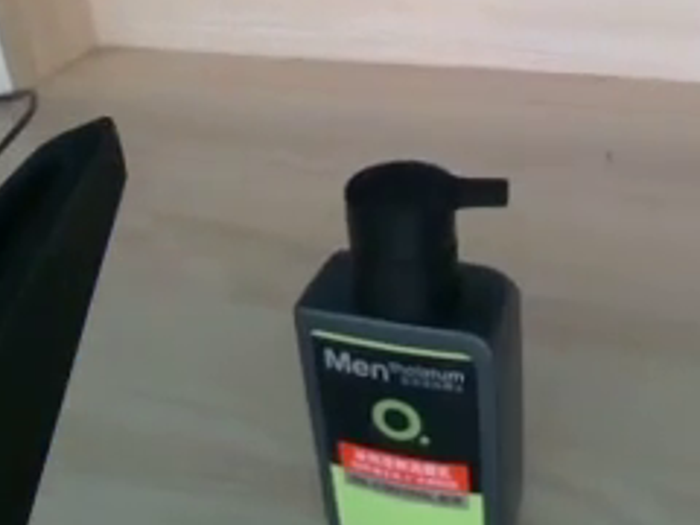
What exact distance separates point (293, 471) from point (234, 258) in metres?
0.153

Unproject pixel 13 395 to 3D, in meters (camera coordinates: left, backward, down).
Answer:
(0.032, -0.096, 0.012)

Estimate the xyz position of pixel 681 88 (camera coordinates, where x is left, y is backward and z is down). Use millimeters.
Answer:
(-217, -608, -113)

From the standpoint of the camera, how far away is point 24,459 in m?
0.100

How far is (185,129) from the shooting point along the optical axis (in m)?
0.636

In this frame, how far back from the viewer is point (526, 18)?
0.632 m

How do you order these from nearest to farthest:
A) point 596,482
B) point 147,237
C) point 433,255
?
1. point 433,255
2. point 596,482
3. point 147,237

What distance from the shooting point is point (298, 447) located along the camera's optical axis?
388 mm

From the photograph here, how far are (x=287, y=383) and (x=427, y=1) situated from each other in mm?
335

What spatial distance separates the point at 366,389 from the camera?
297mm

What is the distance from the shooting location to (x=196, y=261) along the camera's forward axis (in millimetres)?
504

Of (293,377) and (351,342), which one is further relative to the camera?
(293,377)

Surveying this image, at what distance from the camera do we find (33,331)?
0.101 metres

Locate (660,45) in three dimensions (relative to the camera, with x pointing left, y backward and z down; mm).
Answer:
(-203, -606, -141)

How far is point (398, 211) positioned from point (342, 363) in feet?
0.186

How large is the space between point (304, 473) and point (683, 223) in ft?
0.793

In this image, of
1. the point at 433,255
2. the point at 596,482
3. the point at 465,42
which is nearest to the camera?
the point at 433,255

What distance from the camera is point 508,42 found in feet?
2.117

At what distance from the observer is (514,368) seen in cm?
30.6

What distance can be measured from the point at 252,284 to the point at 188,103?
0.231 m

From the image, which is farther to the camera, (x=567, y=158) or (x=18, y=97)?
(x=18, y=97)

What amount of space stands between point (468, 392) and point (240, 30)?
501 millimetres

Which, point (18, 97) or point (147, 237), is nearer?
point (147, 237)
